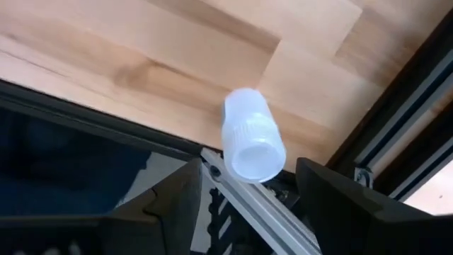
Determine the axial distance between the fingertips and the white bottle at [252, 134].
0.6 in

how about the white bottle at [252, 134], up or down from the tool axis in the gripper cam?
up

